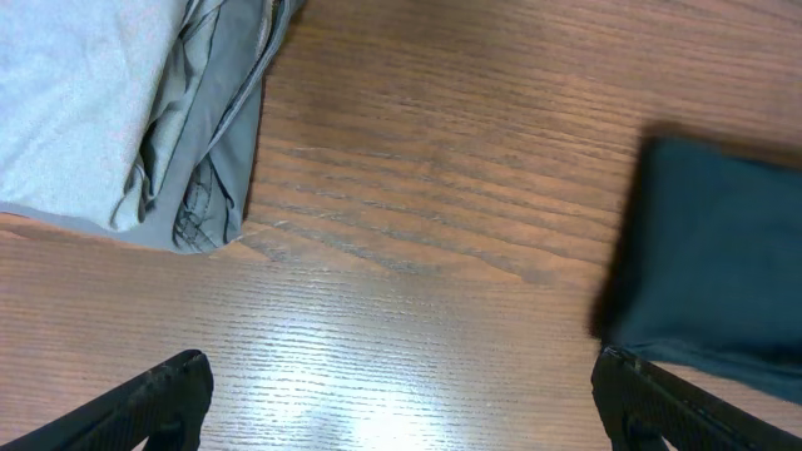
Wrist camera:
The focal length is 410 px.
The off-center distance of the black cloth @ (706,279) from the gripper centerline is 204 millimeters to the right.
